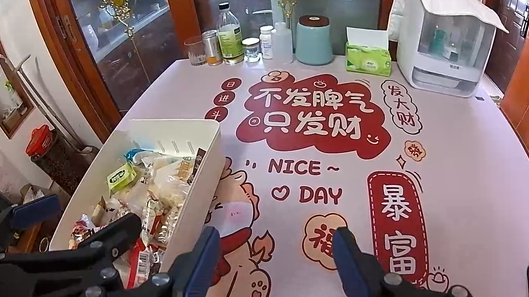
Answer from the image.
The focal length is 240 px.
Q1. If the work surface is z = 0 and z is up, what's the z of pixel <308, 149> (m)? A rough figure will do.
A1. 0.00m

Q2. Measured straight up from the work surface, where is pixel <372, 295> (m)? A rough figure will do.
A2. 0.25m

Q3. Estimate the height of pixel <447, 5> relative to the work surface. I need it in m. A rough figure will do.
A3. 0.26m

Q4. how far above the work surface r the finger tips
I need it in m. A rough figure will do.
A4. 0.21m

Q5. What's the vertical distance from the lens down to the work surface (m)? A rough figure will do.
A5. 0.34m

